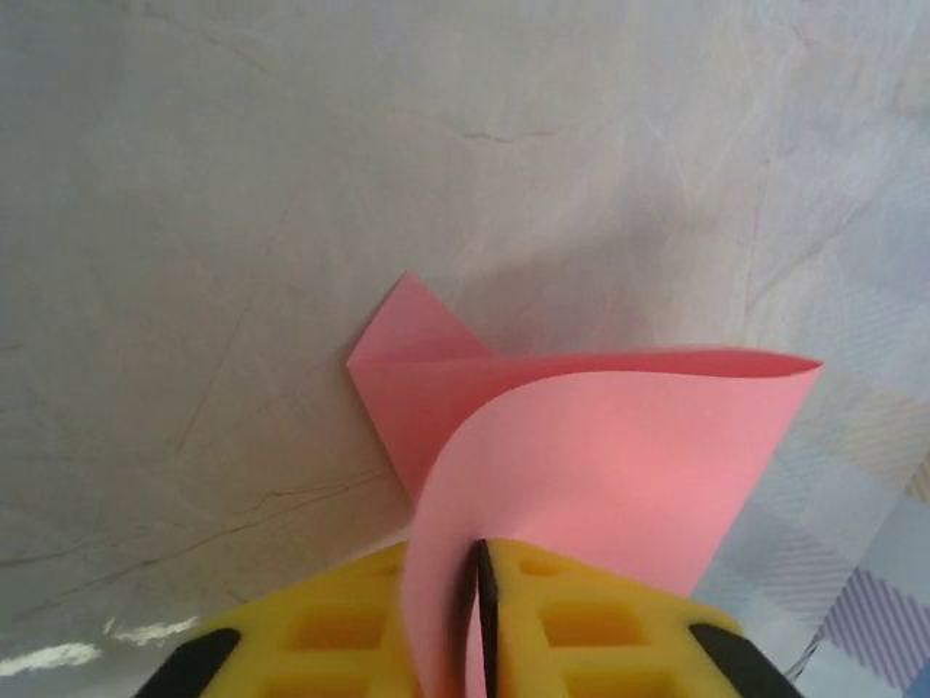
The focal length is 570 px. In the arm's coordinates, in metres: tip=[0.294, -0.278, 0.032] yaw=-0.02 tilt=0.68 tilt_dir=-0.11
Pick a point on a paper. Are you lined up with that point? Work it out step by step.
Paper: pixel (611, 451)
Where the gripper would land if lowered vertically: (411, 517)
Offset right in the picture ≈ 0.025 m
Offset up in the picture ≈ 0.015 m
Picture right, in the arm's axes = (cos(yaw), sin(yaw)) = (cos(-0.02), sin(-0.02)) = (1.000, -0.020)
Picture up, in the arm's axes = (-sin(yaw), cos(yaw)) = (0.020, 1.000)
Move = offset right · picture right + offset up · picture up = 0.025 · (1.000, -0.020) + 0.015 · (0.020, 1.000) = (0.025, 0.014) m
Goal = tip + move = (0.294, -0.278) + (0.025, 0.014) = (0.319, -0.264) m
Distance to move = √(0.025² + 0.014²) = 0.029 m
Lined up (within 0.02 m)? 0.029 ≥ 0.02, so no
